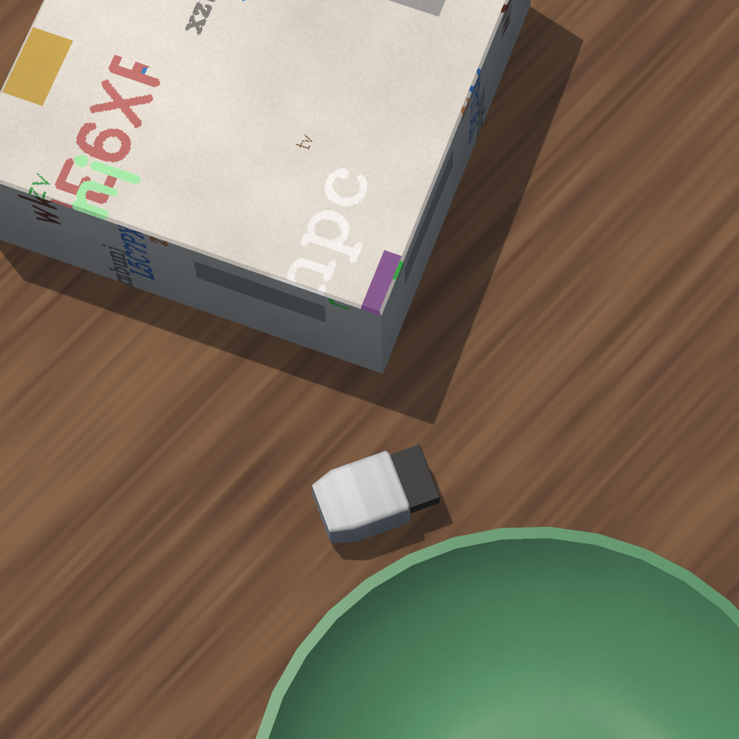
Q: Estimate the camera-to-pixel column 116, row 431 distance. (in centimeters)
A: 66.2
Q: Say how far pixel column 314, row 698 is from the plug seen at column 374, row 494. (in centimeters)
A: 5.8
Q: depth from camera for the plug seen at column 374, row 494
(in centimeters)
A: 64.0
